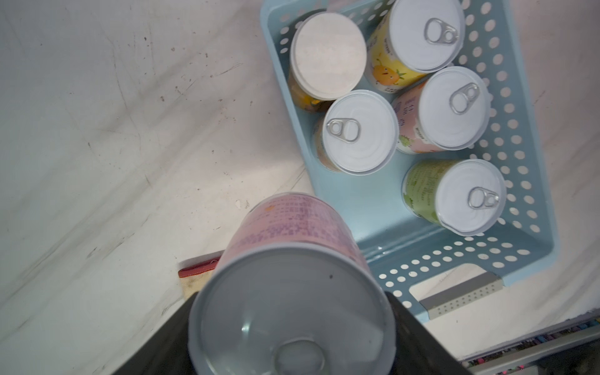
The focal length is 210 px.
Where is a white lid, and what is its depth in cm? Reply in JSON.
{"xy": [328, 53], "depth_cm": 17.8}
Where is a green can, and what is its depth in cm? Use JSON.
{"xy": [453, 192], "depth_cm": 21.5}
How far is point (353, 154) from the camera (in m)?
0.20
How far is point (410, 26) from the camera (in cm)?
19.5
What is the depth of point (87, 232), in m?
0.25
